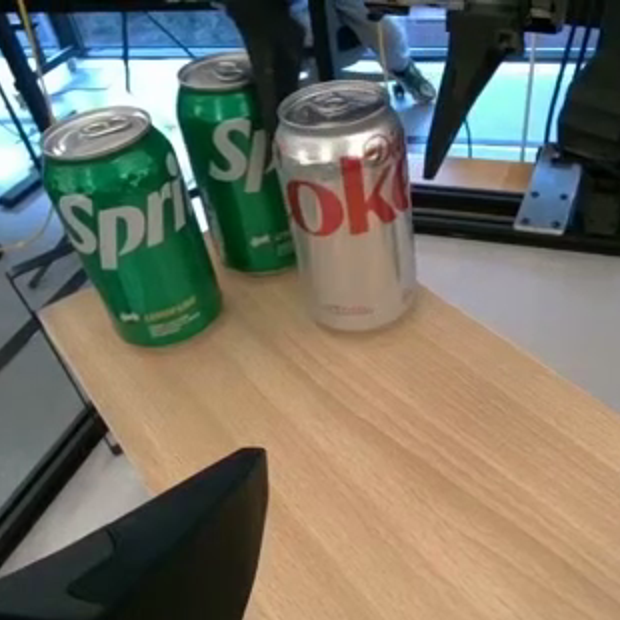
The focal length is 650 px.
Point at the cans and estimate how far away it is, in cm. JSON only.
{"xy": [347, 201], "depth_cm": 30.8}
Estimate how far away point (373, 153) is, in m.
0.298
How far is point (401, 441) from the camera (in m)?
0.319
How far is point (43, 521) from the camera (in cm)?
47.9
